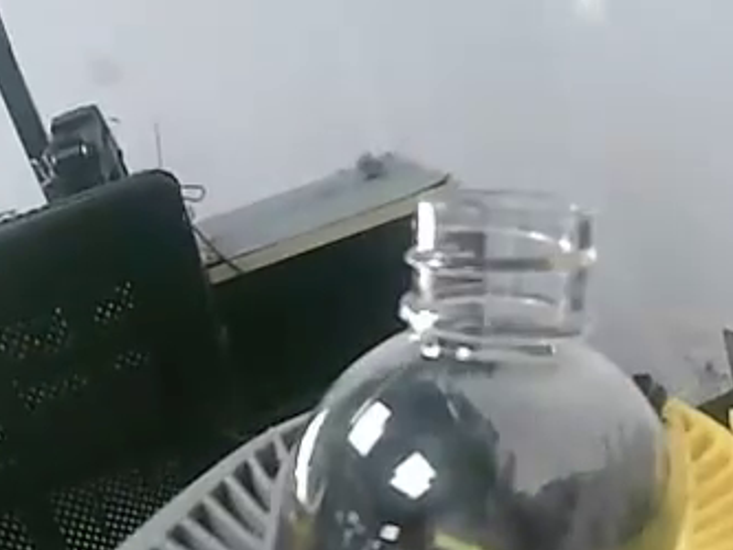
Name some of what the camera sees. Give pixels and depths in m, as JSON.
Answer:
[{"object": "open bottle", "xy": [480, 504], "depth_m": 0.097}]

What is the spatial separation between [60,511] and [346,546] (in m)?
0.36

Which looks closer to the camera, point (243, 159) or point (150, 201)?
point (150, 201)

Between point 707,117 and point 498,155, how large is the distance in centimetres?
47.6

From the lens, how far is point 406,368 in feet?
0.35

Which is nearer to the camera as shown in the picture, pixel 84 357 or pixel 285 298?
pixel 84 357

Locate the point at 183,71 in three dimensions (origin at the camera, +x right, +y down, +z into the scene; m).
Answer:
(-0.265, -0.298, 1.497)

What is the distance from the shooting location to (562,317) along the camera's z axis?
0.10 m

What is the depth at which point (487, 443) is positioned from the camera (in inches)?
3.90

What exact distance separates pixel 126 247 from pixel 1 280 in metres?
0.04

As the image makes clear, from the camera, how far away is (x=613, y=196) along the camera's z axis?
1366 mm

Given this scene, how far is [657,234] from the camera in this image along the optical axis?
130.6cm

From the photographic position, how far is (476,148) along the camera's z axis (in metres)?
1.54

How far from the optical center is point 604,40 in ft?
4.02

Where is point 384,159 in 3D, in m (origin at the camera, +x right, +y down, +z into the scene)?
(0.028, -0.184, 1.590)

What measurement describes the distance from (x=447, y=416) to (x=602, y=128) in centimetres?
127.1

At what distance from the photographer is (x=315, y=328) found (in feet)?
4.91

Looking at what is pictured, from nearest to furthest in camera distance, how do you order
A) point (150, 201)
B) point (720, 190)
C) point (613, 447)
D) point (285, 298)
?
point (613, 447) → point (150, 201) → point (720, 190) → point (285, 298)
